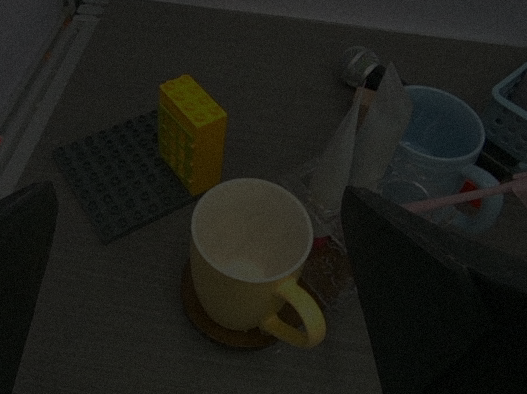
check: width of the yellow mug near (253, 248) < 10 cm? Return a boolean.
true

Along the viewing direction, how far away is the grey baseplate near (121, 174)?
50.4 cm or so.

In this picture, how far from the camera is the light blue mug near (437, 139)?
47.9 cm or so.

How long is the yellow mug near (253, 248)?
Somewhere around 11.4 cm.

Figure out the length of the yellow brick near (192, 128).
It's about 11.5 cm long.

